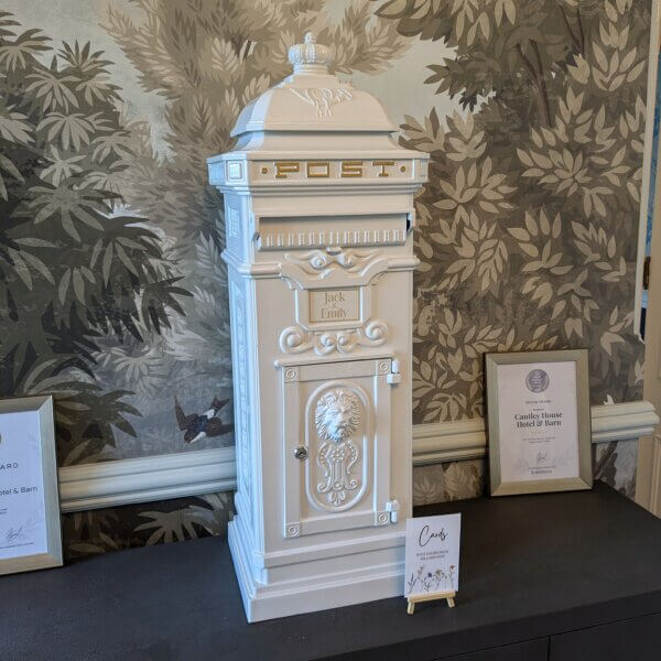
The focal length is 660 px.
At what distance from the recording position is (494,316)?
1542 mm

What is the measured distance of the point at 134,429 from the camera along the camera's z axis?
4.57ft

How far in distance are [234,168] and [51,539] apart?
0.84 meters

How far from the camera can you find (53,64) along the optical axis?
47.8 inches

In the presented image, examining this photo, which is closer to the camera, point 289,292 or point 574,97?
point 289,292

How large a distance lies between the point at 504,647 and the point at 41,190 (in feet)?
3.95

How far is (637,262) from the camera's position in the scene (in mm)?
1602

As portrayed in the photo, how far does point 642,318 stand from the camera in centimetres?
189

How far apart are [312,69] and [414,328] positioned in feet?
2.08

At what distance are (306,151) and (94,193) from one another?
0.49 metres

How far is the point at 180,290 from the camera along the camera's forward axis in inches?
53.6

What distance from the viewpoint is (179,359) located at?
1.39m

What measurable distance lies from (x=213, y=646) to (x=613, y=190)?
1295 mm

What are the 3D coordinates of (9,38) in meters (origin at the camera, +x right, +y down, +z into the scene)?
(-0.58, -0.53, 1.19)

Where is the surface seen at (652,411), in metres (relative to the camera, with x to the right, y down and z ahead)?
(0.82, 0.21, 1.68)

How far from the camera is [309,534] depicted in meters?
1.18

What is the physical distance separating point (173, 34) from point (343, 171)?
0.49 m

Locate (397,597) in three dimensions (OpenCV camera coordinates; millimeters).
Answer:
(125, 501, 1235)

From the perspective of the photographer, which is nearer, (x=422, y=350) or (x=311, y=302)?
(x=311, y=302)

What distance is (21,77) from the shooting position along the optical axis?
3.96ft

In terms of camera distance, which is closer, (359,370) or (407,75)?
(359,370)
